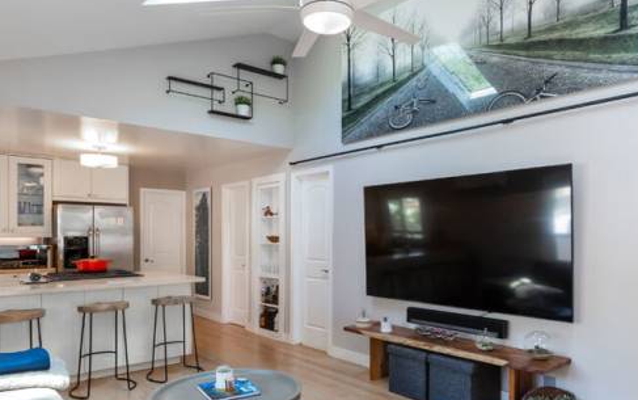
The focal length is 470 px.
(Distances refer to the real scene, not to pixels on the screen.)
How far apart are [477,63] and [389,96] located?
39.3 inches

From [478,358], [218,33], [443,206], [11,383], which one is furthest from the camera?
[218,33]

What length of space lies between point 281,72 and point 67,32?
2.54 metres

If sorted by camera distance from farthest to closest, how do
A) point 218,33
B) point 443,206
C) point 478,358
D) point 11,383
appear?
point 218,33 → point 443,206 → point 478,358 → point 11,383

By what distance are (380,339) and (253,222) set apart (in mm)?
3068

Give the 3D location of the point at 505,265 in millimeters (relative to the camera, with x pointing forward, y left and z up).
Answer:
(3483, -1421, -500)

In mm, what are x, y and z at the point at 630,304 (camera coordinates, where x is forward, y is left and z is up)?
(2925, -2053, -688)

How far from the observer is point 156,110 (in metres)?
4.83

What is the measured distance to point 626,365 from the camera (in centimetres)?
291

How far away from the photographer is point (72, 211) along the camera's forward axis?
255 inches

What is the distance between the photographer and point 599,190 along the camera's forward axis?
10.3 ft

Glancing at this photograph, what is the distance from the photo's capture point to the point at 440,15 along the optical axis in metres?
4.29

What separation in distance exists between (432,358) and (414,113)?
7.27ft

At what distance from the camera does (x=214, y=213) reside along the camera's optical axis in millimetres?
7595

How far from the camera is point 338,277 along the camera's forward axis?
5201mm

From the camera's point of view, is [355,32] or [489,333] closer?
[489,333]

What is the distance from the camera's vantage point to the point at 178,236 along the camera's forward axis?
26.6 feet

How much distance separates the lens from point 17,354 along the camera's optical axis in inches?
115

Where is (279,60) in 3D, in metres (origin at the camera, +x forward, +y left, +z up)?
(5.78, 0.44, 1.61)

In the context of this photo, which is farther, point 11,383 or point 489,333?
point 489,333

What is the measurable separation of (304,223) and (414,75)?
2.25 meters

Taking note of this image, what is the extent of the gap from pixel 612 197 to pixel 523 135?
0.82m

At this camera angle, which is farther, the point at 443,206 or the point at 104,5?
the point at 443,206
